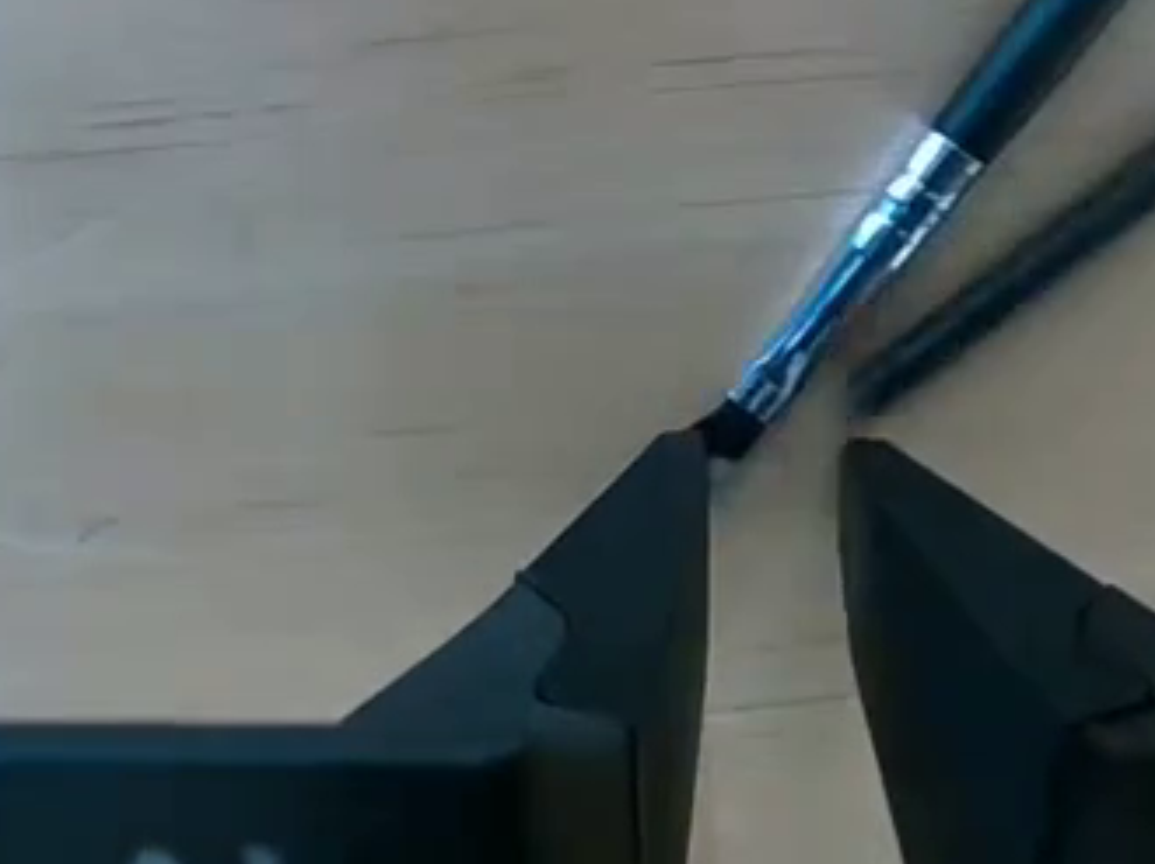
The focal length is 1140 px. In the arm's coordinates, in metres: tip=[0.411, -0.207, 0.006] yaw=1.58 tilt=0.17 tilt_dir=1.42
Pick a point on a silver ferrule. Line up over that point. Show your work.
Silver ferrule: pixel (915, 201)
Where the gripper would land: (792, 497)
Error right in the image: about 0.009 m
Error up in the image: about 0.030 m
Image right, in the arm's axes = (cos(yaw), sin(yaw)) = (cos(1.58), sin(1.58)) = (-0.009, 1.000)
Image up, in the arm's axes = (-sin(yaw), cos(yaw)) = (-1.000, -0.009)
Move = error right * image right + error up * image up = 0.009 * (-0.009, 1.000) + 0.030 * (-1.000, -0.009) = (-0.030, 0.009) m
Target = tip + move = (0.411, -0.207) + (-0.030, 0.009) = (0.381, -0.198) m
Length of the move = sqrt((-0.030)^2 + 0.009^2) = 0.031 m
Lined up before the move (within 0.02 m)? 0.031 >= 0.02, so no
